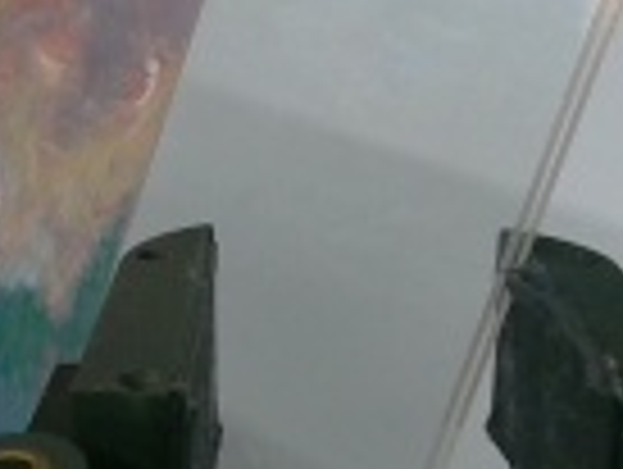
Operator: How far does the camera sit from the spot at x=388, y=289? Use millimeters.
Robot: 107 millimeters.
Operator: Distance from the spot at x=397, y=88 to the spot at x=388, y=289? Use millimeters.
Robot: 22 millimeters.
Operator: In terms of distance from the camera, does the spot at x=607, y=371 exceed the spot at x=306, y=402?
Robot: No.
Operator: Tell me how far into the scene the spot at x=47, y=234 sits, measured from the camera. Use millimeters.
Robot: 155 millimeters.
